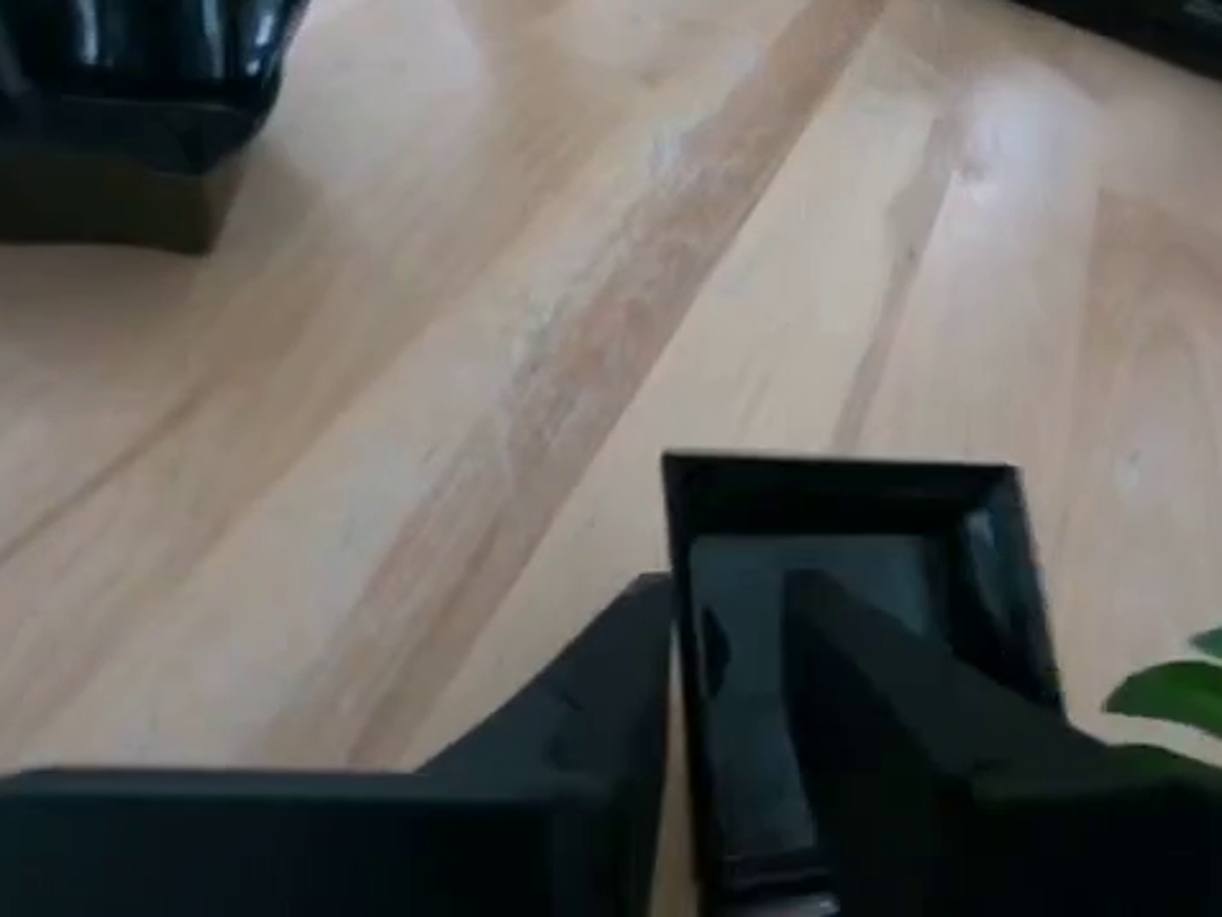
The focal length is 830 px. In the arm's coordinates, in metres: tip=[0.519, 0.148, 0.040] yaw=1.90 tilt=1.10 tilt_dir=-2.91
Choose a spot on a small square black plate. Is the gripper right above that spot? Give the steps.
Small square black plate: pixel (856, 528)
Going straight down, the gripper lands at: (708, 626)
Gap right in the image: about 0.023 m
Gap up in the image: about 0.017 m
Image right, in the arm's axes = (cos(yaw), sin(yaw)) = (cos(1.90), sin(1.90)) = (-0.323, 0.946)
Image up, in the arm's axes = (-sin(yaw), cos(yaw)) = (-0.946, -0.323)
Move = gap right * image right + gap up * image up = 0.023 * (-0.323, 0.946) + 0.017 * (-0.946, -0.323) = (-0.024, 0.016) m
Goal = tip + move = (0.519, 0.148) + (-0.024, 0.016) = (0.495, 0.164) m
Length of the move = sqrt((-0.024)^2 + 0.016^2) = 0.029 m
Lined up (within 0.02 m)? 0.029 >= 0.02, so no
